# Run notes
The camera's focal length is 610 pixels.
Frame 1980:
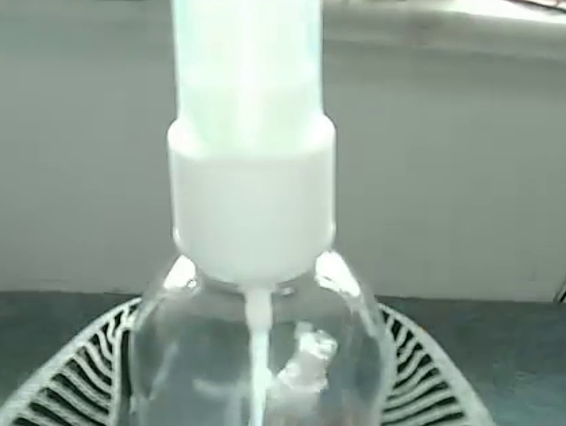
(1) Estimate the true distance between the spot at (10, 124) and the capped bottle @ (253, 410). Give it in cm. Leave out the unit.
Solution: 41.4
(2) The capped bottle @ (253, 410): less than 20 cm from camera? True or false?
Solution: true
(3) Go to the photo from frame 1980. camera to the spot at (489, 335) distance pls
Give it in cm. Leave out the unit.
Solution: 56.9
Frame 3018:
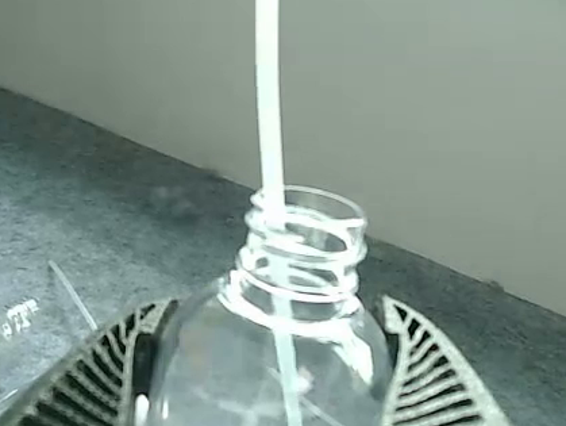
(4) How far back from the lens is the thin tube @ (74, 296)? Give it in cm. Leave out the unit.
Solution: 34.4
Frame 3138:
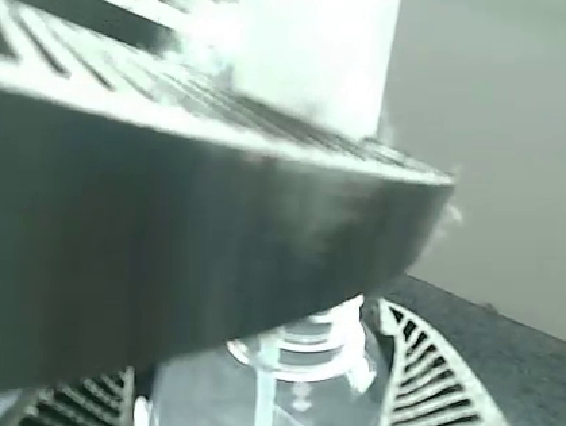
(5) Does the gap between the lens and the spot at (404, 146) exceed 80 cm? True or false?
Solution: false
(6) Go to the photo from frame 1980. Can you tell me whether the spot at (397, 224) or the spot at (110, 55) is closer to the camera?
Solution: spot at (110, 55)
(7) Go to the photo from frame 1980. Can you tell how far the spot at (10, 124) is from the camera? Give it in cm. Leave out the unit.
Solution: 44.9
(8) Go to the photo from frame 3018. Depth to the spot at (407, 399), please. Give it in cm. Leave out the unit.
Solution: 10.2
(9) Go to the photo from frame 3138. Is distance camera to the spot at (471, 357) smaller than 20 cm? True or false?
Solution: false
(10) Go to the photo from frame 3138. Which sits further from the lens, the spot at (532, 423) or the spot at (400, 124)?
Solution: spot at (400, 124)
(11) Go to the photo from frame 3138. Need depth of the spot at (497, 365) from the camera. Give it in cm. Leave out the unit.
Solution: 41.1
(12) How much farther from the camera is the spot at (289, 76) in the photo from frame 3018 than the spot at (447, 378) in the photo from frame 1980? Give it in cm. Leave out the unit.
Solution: 38.9
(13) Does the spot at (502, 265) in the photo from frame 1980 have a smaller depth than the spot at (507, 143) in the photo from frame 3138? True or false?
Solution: false
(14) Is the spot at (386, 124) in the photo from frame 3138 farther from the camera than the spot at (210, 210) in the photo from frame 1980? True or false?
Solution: true
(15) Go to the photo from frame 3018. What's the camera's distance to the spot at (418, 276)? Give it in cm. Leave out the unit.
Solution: 46.1
